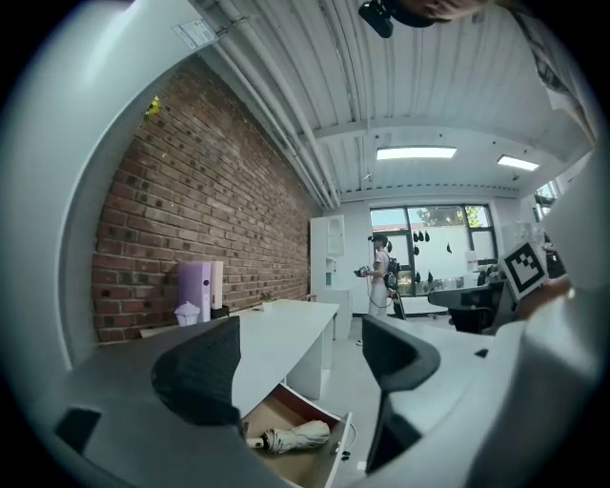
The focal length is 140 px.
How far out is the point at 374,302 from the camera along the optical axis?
1733 millimetres

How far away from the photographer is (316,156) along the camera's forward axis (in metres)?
1.744

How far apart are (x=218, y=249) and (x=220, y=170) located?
0.546 m

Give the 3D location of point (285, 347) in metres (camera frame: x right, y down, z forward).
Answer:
(-0.069, 0.404, 0.493)

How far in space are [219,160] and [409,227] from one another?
12.462 feet

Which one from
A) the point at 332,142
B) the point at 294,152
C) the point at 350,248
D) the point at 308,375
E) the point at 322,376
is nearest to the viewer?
the point at 308,375

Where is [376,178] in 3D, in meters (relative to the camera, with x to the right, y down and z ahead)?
(1.581, -1.409, 2.739)

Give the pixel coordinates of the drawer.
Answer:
(343,451)

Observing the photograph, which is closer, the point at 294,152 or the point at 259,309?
the point at 259,309

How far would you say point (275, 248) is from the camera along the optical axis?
1.487m

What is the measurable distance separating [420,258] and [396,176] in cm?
193.2

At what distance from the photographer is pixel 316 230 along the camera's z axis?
2324 millimetres

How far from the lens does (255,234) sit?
1.196 meters

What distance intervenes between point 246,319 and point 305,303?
2.090 ft

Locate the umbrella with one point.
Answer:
[291, 439]

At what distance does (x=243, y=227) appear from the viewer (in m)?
1.066

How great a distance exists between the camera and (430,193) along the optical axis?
2.633 metres

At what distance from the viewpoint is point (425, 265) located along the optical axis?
272.7cm

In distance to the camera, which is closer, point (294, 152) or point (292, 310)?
point (292, 310)
